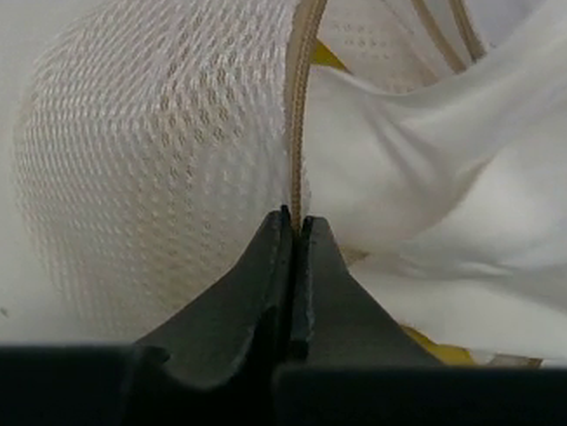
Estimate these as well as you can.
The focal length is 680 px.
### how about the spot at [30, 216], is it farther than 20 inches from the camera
No.

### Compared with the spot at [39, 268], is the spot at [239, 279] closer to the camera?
Yes.

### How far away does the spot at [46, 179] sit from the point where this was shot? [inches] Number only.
9.3

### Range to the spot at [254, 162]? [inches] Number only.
6.7

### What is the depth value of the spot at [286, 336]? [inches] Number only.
3.5

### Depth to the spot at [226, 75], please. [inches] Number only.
6.7

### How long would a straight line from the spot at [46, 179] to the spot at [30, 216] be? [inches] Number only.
0.9

